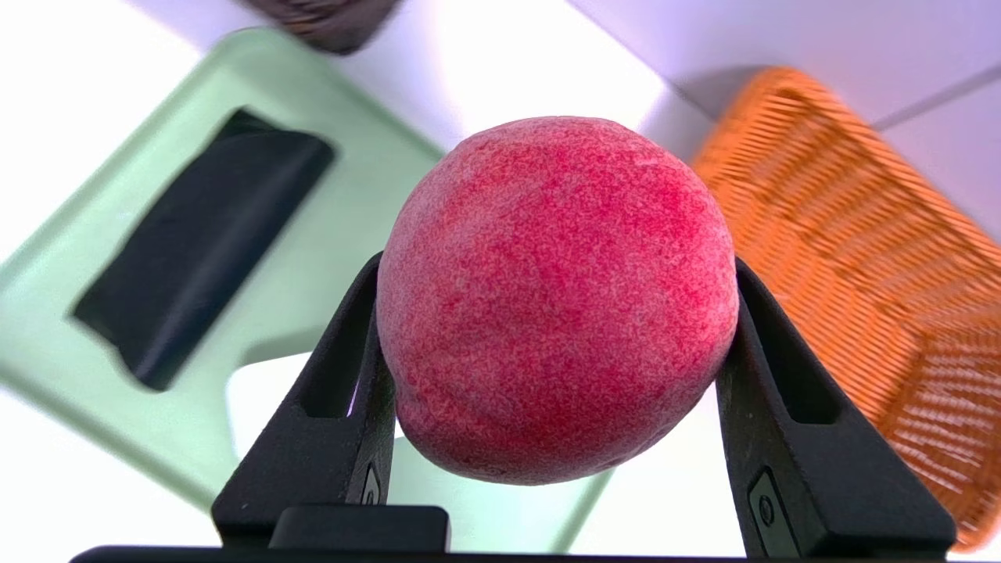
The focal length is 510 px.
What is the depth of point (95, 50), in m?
0.33
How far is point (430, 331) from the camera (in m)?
0.08
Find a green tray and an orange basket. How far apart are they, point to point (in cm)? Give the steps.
Green tray: at (161, 428), depth ≈ 30.2 cm
Orange basket: at (877, 264), depth ≈ 38.6 cm
Offset in the image plane ≈ 50.3 cm
Depth offset = 38.6 - 30.2 = 8.4 cm
Total distance = sqrt(offset in the image plane^2 + depth offset^2) = sqrt(50.3^2 + 8.4^2) = 51.0 cm
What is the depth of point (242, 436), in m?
0.29
